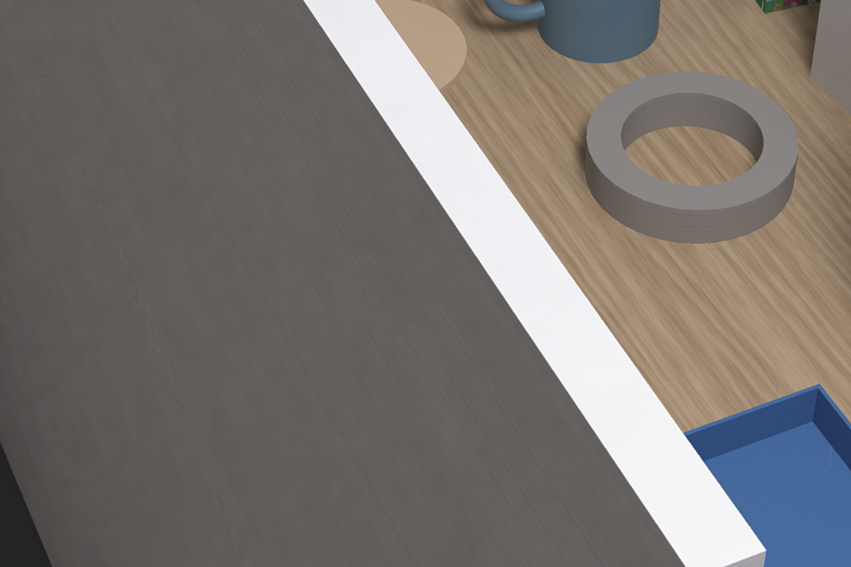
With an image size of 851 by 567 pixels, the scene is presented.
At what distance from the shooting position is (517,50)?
1.281 metres

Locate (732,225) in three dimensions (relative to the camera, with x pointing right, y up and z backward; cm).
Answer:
(16.0, 3.0, -115.9)

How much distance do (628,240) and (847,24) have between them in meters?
0.175

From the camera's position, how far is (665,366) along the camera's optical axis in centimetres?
110.2

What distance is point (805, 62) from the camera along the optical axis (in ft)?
4.164

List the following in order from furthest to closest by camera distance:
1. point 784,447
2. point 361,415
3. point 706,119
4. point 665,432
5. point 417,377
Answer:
point 706,119 → point 784,447 → point 361,415 → point 417,377 → point 665,432

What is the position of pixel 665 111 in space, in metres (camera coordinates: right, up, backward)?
(0.132, 0.095, -1.221)

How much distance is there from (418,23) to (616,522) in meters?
0.755

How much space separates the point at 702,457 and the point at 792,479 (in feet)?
0.141

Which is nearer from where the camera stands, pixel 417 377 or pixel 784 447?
pixel 417 377

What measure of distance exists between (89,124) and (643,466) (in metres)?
0.627

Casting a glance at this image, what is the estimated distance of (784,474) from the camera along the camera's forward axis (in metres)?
1.047

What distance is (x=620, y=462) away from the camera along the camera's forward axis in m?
0.558

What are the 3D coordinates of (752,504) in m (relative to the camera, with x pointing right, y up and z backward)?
(0.152, -0.103, -1.035)

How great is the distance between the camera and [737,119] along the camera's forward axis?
3.974 feet

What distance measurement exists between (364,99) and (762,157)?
547 mm

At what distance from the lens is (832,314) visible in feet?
3.693

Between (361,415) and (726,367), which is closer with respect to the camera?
(361,415)

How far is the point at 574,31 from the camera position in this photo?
1259 mm

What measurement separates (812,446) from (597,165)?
0.203 metres

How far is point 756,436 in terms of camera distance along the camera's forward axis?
1059mm

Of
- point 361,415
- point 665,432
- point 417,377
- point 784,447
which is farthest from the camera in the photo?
point 784,447
